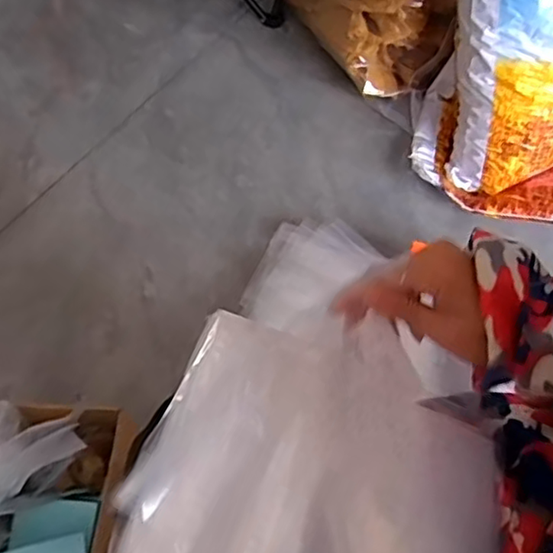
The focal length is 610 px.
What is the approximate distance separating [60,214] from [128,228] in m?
0.104

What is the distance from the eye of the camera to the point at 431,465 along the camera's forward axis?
1.293 feet

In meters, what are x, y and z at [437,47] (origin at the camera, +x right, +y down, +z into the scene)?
(0.268, -0.381, 0.947)

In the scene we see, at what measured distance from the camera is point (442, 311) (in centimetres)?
36.1

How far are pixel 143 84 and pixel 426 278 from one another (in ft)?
2.777

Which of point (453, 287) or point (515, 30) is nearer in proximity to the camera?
point (453, 287)

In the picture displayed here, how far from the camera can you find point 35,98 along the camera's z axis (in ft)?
3.488

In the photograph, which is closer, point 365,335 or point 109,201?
point 365,335

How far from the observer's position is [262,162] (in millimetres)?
1013

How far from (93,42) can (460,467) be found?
98.9 cm

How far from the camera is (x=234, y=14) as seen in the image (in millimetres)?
1156

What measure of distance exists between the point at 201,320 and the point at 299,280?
0.473 ft

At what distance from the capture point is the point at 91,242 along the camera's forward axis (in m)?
0.916

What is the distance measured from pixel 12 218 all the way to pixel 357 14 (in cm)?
63.0

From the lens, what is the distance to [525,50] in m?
0.745

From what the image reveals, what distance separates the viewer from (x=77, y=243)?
0.916 m

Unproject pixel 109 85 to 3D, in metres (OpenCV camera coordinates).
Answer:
(-0.294, -0.342, 1.055)

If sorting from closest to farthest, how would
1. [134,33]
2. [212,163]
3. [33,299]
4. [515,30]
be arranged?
1. [515,30]
2. [33,299]
3. [212,163]
4. [134,33]

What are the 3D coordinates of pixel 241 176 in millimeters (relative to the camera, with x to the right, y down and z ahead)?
(-56, -169, 997)

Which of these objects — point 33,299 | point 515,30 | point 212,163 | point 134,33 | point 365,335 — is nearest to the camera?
point 365,335

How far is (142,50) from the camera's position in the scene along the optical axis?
110.4cm

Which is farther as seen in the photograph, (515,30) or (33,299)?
(33,299)

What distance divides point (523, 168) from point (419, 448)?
62.0 centimetres
